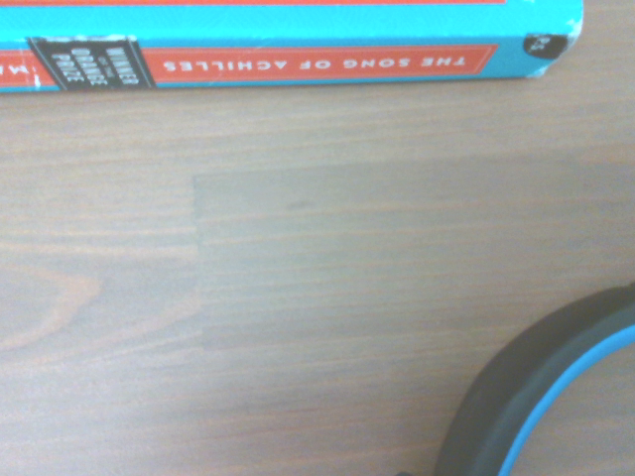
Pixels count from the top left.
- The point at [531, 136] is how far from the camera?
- 16.5 centimetres
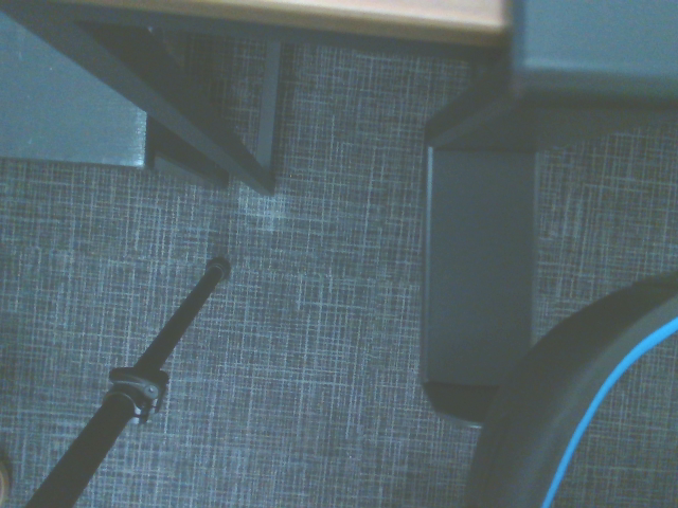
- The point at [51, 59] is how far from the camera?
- 42.7 centimetres
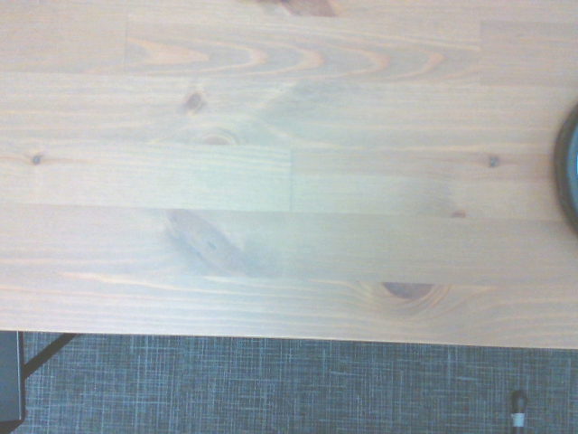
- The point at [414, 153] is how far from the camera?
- 37.6 centimetres
